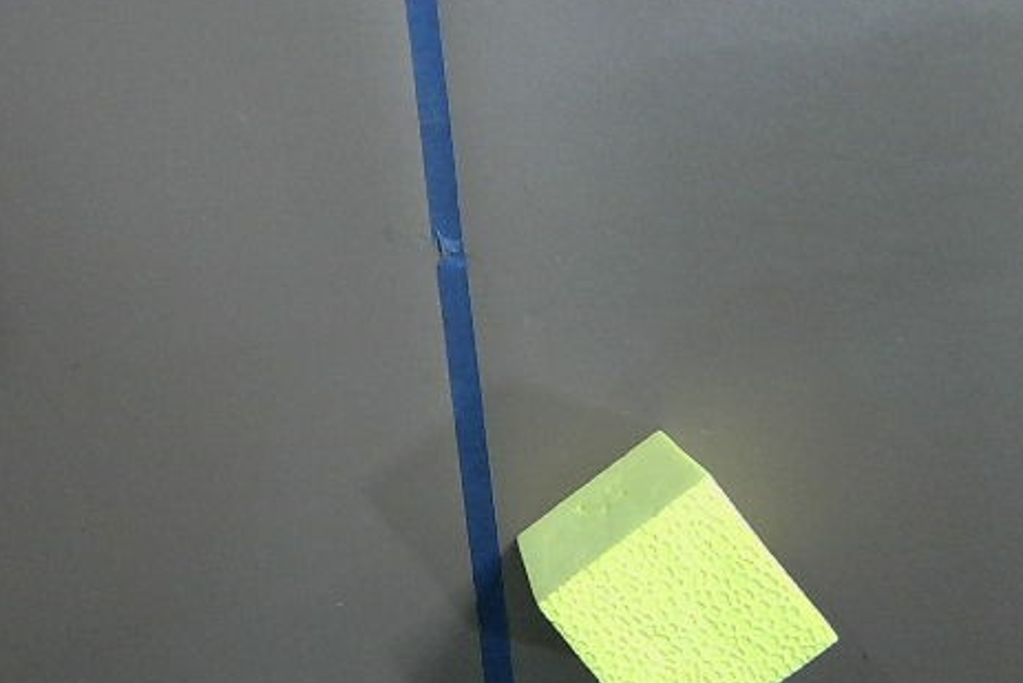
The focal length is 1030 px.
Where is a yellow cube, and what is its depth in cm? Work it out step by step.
Location: (650, 571)
Opposite edges: (583, 662), (749, 531)
Apparent span = sqrt((749 - 583)^2 + (662 - 531)^2) = 211 px
Actual span: about 5.8 cm
Distance = focal length * actual span / apparent span = 1030 * 5.8 / 211 = 28.3 cm
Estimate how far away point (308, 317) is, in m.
0.336
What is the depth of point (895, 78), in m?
0.322
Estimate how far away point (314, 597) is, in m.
0.345
